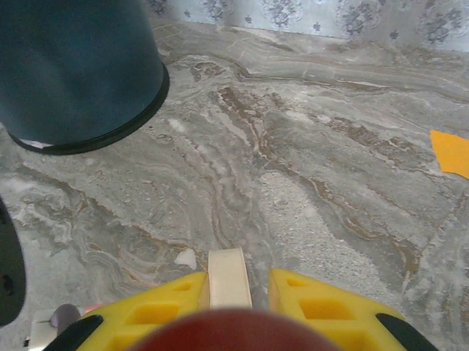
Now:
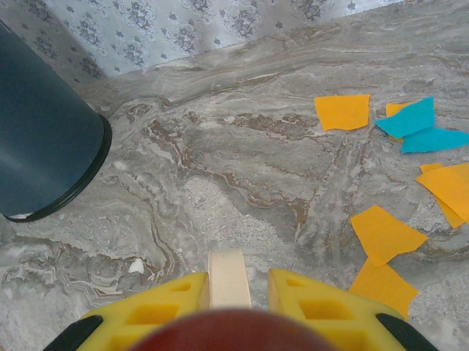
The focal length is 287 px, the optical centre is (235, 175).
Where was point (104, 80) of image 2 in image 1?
[166, 20]
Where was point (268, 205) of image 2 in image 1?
[369, 237]
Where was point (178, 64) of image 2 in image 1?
[262, 35]
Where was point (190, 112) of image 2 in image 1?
[274, 94]
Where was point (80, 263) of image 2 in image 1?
[108, 229]
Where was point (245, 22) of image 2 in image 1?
[359, 17]
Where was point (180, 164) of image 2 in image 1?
[257, 150]
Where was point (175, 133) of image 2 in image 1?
[253, 111]
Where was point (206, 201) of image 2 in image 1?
[288, 206]
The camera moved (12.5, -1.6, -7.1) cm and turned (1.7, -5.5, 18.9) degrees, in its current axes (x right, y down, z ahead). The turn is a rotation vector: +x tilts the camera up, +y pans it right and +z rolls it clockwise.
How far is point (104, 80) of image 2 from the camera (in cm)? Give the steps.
Match in image 1: (166, 20)
Lens distortion: small
Corrected for the turn = (166, 20) rotated by (-1.7, 5.5, -18.9) degrees = (152, 59)
Disparity in x = 152 - 104 = 48 px
Pixels from centre = 152 - 235 = -83 px
Depth = (focal length * move right - pixels from centre * move ahead) / disparity = (287 * 12.5 - (-83) * (-7.1)) / 48 = (3587.5 - 589.3) / 48 = 2998.2 / 48 = 62.5 cm
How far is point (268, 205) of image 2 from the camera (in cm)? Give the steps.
Match in image 1: (369, 237)
Lens distortion: small
Corrected for the turn = (369, 237) rotated by (-1.7, 5.5, -18.9) degrees = (420, 195)
Disparity in x = 420 - 268 = 152 px
Pixels from centre = 420 - 235 = 185 px
Depth = (focal length * move right - pixels from centre * move ahead) / disparity = (287 * 12.5 - 185 * (-7.1)) / 152 = (3587.5 - (-1313.5)) / 152 = 4901 / 152 = 32.2 cm
